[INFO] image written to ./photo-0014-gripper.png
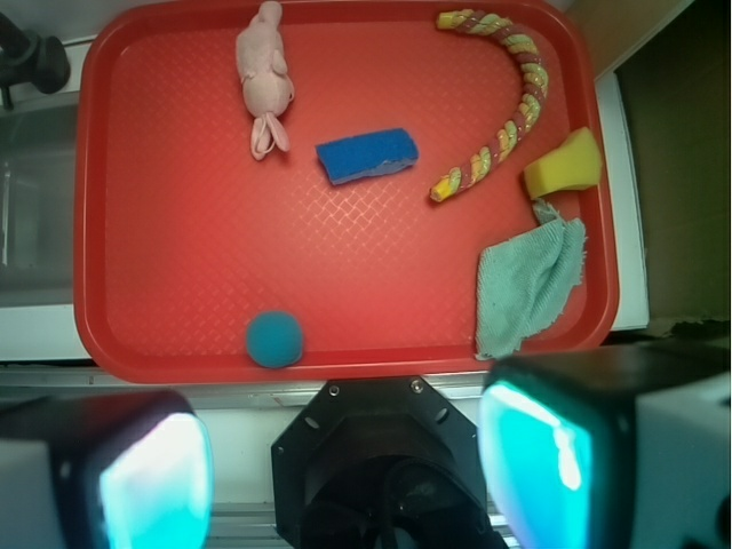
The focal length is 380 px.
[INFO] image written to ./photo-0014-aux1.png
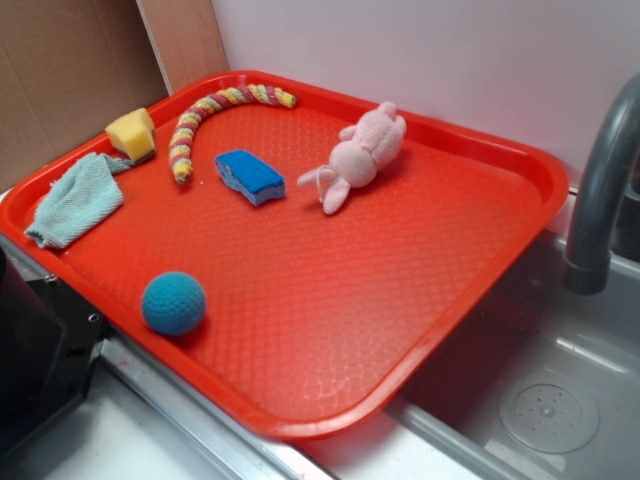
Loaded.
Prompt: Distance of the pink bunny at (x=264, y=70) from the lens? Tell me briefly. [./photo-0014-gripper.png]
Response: The camera is 27.9 cm from the pink bunny at (x=264, y=70).

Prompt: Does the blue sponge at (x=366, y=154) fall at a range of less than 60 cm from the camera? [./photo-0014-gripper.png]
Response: Yes

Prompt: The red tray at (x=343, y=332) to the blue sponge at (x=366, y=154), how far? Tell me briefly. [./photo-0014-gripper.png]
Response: Around 13.9 cm, point to point.

